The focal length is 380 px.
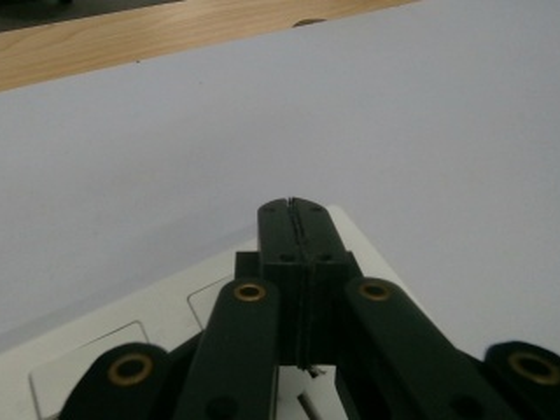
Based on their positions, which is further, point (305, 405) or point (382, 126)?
point (382, 126)

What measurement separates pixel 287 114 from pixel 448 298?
117 millimetres

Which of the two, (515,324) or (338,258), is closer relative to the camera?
(338,258)

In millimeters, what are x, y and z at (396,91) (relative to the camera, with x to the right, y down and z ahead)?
(68, -69, 229)

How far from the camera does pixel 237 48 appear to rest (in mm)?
233

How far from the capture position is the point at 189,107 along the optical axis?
196 mm

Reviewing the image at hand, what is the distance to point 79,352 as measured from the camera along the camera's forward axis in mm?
95

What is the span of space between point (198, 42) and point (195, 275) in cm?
21.0

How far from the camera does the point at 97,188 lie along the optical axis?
15.8 centimetres

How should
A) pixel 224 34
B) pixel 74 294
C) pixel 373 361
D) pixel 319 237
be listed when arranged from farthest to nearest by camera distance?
pixel 224 34, pixel 74 294, pixel 319 237, pixel 373 361

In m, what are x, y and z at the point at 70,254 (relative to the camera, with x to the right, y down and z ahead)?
(-0.080, 0.017, 0.139)

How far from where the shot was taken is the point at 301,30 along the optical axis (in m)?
0.254

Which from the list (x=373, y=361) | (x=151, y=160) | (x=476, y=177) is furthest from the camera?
(x=476, y=177)

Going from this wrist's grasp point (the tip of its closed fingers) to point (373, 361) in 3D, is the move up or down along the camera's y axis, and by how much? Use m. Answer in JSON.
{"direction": "down", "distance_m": 0.017}

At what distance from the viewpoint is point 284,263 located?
79 millimetres

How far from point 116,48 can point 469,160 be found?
23.1 cm

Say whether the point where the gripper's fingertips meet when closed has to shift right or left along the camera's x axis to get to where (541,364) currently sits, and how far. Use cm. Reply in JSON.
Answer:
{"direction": "right", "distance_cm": 3.9}

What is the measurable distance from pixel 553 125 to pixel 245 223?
0.193 m

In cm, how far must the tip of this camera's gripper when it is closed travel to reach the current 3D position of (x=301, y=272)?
3.5

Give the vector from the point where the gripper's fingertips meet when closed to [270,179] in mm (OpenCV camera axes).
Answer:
(-5, -22, 61)

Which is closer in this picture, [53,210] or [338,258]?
[338,258]

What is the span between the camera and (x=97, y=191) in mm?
158

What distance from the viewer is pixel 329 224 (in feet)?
0.309

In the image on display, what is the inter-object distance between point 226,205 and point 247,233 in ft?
0.054

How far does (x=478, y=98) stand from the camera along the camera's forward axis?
0.773 feet

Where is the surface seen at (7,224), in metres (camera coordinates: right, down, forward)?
(-0.109, 0.006, 0.143)

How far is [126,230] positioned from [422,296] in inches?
4.70
